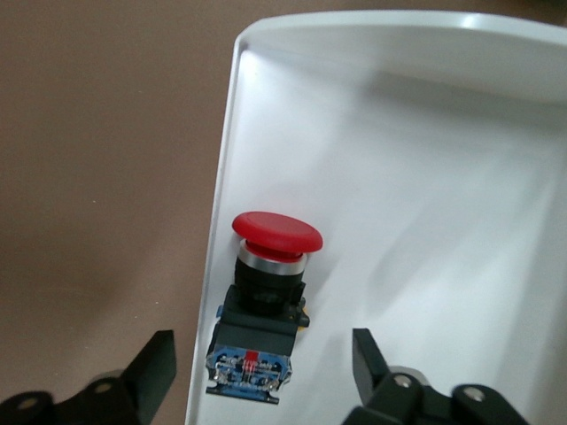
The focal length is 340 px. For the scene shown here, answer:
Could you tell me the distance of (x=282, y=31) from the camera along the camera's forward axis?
13.2 cm

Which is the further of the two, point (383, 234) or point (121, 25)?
point (121, 25)

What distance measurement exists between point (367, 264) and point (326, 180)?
0.163ft

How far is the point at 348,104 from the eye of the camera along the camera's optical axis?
160 mm

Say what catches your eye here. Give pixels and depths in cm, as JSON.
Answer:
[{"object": "drawer floor", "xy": [425, 178], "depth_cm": 17.1}]

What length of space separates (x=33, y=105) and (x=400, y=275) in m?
0.317

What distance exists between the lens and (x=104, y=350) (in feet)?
1.090

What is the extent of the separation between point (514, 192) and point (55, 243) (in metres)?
0.355

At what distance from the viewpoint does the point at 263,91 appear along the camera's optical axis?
156mm

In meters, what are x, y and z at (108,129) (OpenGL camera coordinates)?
(-0.152, 0.072, -0.292)

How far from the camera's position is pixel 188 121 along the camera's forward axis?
0.294 meters

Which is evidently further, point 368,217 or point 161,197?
point 161,197

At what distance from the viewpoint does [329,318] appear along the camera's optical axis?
184mm

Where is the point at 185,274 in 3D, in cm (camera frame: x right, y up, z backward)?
(-9.4, -5.8, -32.3)

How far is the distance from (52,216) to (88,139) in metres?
0.078

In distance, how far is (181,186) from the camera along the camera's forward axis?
0.306 m

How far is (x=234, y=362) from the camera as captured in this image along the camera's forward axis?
5.71 inches

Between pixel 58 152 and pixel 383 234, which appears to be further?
pixel 58 152
